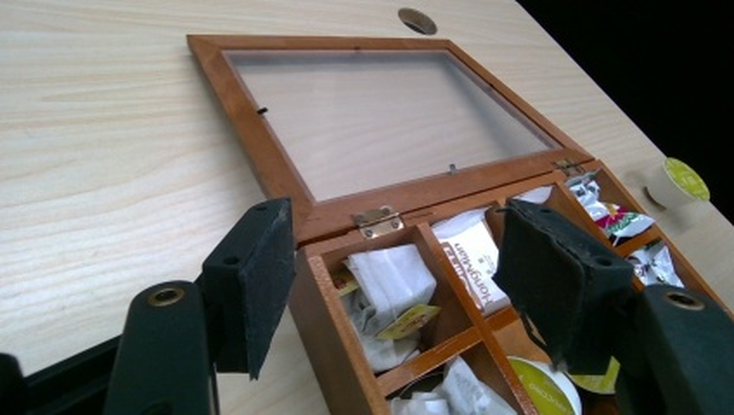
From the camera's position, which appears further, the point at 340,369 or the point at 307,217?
the point at 307,217

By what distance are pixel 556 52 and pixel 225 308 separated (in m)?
0.590

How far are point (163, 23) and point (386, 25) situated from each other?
218mm

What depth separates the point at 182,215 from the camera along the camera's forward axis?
20.7 cm

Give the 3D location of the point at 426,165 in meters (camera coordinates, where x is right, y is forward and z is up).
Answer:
(0.048, 0.300, 0.034)

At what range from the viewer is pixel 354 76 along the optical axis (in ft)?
1.081

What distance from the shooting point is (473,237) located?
224 millimetres

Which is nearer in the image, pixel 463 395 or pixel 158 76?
pixel 463 395

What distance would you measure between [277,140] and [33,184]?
12.3 cm

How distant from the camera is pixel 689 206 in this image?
0.422 metres

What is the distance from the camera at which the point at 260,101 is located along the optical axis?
272 mm

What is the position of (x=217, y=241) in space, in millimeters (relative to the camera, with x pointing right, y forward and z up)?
(-82, 206, -18)

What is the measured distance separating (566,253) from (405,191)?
0.453 feet

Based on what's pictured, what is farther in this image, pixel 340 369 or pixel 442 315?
pixel 442 315

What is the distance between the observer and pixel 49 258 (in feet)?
0.567

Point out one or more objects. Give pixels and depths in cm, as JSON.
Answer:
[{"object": "yellow-lidded pod", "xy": [679, 180], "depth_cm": 37.7}]

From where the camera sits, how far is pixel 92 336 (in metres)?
0.163

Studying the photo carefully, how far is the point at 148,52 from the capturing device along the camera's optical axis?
261 mm
